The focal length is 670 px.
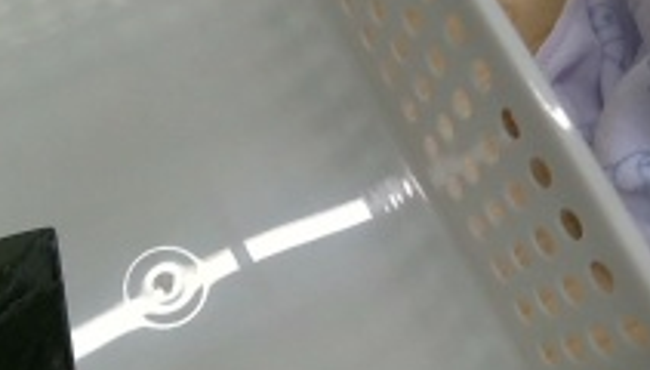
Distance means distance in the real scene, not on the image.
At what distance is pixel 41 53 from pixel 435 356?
0.573 feet

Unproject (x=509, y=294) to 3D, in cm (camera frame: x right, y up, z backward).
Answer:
(5.9, -3.5, -21.1)

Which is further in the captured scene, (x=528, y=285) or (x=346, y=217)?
(x=346, y=217)

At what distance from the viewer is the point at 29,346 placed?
0.250ft

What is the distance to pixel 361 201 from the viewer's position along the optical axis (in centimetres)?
23.5

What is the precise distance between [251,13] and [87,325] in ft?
0.416

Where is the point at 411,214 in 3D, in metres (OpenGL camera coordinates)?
(0.030, -0.011, -0.234)

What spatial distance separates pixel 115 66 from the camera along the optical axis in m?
0.245

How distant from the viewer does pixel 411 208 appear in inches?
9.26

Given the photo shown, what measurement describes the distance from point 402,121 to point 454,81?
1.74 inches

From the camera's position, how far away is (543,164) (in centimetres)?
16.8

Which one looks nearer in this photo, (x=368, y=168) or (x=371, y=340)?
(x=371, y=340)

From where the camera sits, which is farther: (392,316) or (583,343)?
(392,316)

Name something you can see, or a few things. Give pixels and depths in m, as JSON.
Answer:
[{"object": "basket", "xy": [479, 103], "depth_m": 0.186}]

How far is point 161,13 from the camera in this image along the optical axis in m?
0.253

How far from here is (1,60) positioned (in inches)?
9.52

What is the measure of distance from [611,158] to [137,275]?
0.509 feet

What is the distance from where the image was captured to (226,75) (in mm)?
247
